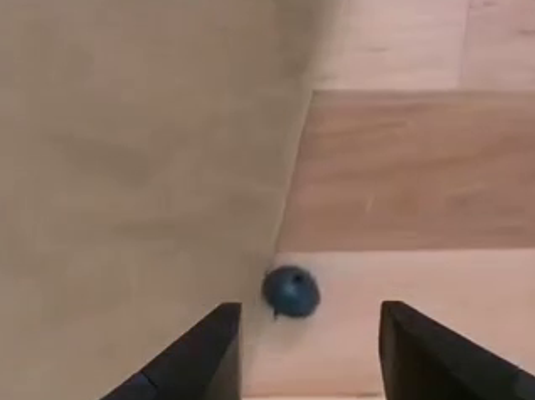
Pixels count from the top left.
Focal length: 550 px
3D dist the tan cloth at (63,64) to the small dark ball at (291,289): 0.08 m
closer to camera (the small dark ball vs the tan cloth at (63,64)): The tan cloth
